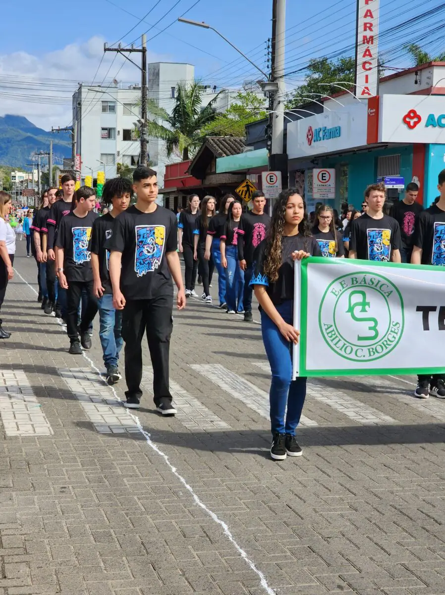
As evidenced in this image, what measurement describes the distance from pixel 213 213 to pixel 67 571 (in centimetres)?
1406

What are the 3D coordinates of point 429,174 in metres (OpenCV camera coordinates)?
(5.34, -3.18, 22.33)

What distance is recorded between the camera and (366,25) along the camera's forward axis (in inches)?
1014

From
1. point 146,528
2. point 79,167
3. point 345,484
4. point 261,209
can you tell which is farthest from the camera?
point 79,167

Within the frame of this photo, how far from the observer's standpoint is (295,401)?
609 cm

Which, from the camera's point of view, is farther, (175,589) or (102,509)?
(102,509)

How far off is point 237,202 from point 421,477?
1016cm

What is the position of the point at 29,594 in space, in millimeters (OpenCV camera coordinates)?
(-844, 1297, 3781)

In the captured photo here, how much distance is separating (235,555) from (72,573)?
81 centimetres

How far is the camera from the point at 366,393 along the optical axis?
338 inches

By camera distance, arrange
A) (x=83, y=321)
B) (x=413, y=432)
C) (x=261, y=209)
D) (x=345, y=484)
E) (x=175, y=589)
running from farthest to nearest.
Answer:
(x=261, y=209), (x=83, y=321), (x=413, y=432), (x=345, y=484), (x=175, y=589)

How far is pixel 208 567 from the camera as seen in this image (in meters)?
4.12

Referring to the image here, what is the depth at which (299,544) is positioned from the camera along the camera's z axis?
4445 mm

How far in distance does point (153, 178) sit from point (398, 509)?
11.6ft

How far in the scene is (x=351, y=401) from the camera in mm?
8156

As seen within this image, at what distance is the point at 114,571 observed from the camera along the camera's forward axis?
4.04 m

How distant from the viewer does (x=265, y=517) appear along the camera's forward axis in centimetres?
485

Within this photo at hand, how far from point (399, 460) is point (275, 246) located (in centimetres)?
175

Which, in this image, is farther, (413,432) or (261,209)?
(261,209)

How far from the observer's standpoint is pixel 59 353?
35.1 ft

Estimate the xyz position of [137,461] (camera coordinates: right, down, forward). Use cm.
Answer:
(-58, 113, 594)

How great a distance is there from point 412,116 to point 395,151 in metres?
2.28

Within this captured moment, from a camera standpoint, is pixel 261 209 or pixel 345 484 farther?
pixel 261 209
